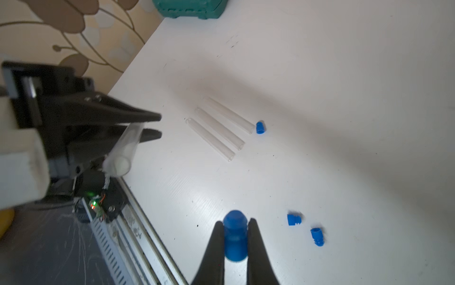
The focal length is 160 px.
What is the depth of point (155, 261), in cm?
32.5
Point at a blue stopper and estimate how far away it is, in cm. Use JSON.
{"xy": [236, 241], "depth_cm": 8.4}
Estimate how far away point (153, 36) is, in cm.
53.7
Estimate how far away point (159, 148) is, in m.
0.401
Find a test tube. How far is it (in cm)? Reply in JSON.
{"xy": [209, 138], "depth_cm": 36.0}
